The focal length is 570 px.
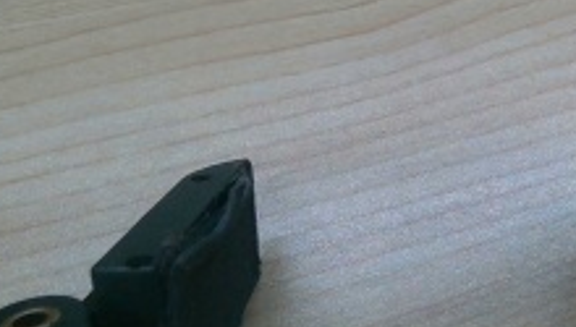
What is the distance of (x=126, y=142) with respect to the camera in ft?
0.436

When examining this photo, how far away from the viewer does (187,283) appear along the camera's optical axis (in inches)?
2.82

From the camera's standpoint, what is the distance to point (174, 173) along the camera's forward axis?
0.128 meters

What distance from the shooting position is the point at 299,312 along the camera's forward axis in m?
0.111

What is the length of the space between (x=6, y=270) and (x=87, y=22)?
0.206 feet

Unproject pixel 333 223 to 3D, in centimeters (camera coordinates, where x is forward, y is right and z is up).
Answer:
(11.9, 1.0, -1.3)

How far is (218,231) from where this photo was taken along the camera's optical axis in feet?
0.260

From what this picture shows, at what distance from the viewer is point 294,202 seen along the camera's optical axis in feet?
0.400

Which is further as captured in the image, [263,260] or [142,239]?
[263,260]

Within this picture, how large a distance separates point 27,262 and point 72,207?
0.043 ft

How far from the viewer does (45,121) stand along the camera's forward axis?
0.138m

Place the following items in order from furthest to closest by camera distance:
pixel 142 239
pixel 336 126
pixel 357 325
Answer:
pixel 336 126 → pixel 357 325 → pixel 142 239

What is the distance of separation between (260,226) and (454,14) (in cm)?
7.2

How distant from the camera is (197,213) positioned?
0.260ft

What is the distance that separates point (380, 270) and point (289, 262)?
19 millimetres

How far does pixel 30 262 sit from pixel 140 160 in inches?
1.13

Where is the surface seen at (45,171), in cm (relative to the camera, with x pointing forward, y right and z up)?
(13.2, -5.1, -0.2)

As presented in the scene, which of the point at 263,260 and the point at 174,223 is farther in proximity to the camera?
the point at 263,260

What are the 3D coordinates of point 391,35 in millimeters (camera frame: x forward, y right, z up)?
(139, 26, 32)

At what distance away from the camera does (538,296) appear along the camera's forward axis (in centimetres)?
10.6

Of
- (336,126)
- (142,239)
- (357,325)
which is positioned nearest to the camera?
(142,239)

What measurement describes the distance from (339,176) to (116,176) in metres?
0.047

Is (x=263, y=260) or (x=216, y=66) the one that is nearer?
(x=263, y=260)
